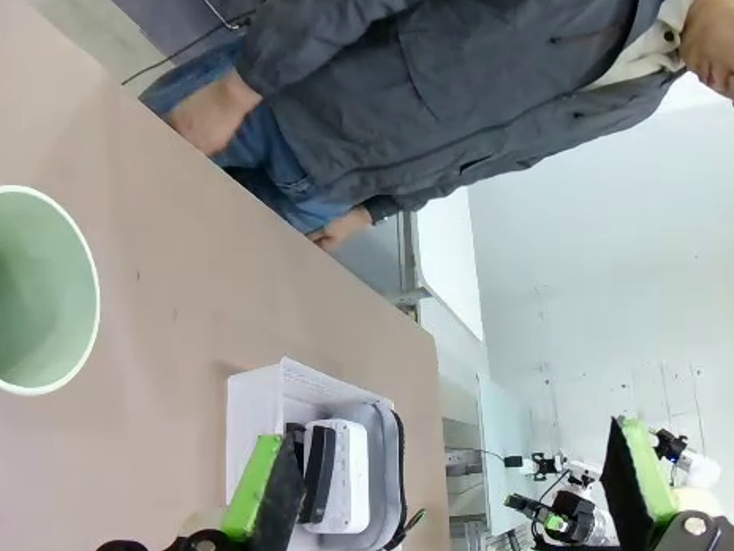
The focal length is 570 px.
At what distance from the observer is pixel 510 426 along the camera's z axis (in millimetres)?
2372

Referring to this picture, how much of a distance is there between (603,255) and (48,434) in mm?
3446

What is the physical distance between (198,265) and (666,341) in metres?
3.28

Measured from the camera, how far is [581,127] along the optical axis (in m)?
0.72

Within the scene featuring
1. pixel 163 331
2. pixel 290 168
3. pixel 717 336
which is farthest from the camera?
pixel 717 336

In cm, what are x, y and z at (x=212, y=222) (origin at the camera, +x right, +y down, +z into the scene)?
(-16.8, -5.7, 60.6)

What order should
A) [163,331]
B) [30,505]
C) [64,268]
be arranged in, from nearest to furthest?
[64,268], [30,505], [163,331]

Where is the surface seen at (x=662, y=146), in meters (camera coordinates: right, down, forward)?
(1.472, -0.648, 2.559)

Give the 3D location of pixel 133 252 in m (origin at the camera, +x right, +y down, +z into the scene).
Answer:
(-0.212, -0.020, 0.490)

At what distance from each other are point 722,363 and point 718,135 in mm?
1382

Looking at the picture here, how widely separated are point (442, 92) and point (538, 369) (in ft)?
10.07

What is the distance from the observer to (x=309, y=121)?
2.452 feet

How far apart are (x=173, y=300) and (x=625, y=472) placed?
18.99 inches

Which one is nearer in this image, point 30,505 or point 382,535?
point 30,505

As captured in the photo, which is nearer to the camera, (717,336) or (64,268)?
(64,268)

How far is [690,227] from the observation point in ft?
9.83

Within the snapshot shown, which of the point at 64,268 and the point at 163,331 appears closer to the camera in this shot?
the point at 64,268

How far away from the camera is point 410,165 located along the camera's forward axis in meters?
0.78

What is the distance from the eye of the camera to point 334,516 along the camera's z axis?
24.25 inches

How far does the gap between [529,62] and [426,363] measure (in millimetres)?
699

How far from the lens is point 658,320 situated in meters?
3.21

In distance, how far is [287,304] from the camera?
2.367ft

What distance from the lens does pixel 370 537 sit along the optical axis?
25.44 inches
